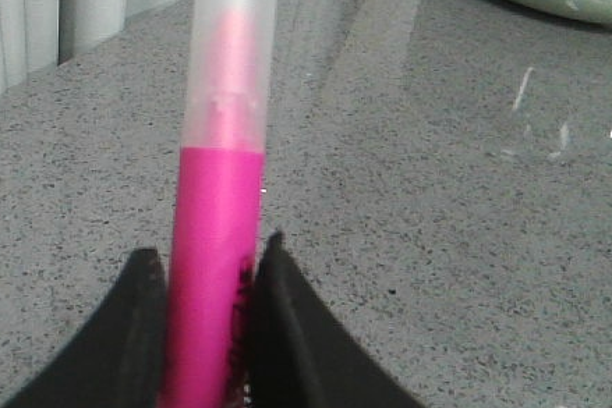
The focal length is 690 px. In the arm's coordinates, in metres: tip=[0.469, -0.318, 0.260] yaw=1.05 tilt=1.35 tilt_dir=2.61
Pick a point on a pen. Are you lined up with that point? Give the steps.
Pen: at (230, 55)
Spot straight below the gripper: (209, 298)
Gap right in the picture ~ 0.001 m
Gap up in the picture ~ 0.022 m
Picture right, in the arm's axes = (cos(yaw), sin(yaw)) = (cos(1.05), sin(1.05)) = (0.498, 0.867)
Picture up, in the arm's axes = (-sin(yaw), cos(yaw)) = (-0.867, 0.498)
Move = gap right * picture right + gap up * picture up = 0.001 * (0.498, 0.867) + 0.022 * (-0.867, 0.498) = (-0.019, 0.012) m
Target = tip + move = (0.469, -0.318) + (-0.019, 0.012) = (0.450, -0.306) m
Distance to move = sqrt((-0.019)**2 + 0.012**2) = 0.022 m
Lined up (within 0.02 m)? 0.022 >= 0.02, so no
